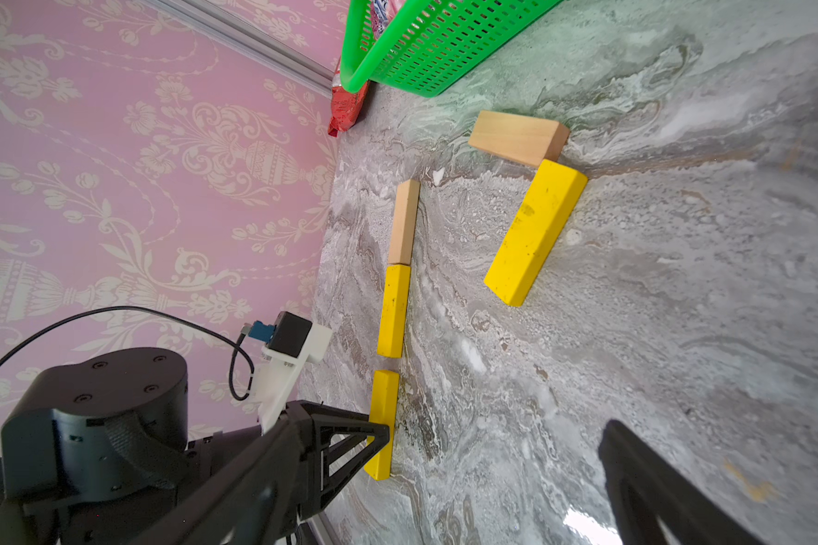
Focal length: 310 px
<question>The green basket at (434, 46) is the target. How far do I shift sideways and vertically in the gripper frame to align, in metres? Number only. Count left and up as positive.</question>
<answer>[0.012, 0.123]</answer>
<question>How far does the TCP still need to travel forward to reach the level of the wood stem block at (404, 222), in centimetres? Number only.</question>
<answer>26.3</answer>
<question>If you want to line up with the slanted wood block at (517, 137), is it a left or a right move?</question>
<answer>right</answer>
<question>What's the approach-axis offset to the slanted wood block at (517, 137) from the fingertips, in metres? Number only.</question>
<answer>0.183</answer>
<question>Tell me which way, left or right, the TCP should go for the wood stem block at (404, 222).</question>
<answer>left</answer>
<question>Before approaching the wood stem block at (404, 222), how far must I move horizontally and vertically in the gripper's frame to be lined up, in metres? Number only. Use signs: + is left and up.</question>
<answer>[0.047, -0.030]</answer>
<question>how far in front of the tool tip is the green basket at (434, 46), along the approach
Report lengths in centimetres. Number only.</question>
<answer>26.0</answer>
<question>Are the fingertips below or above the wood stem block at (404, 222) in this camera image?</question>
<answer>below</answer>
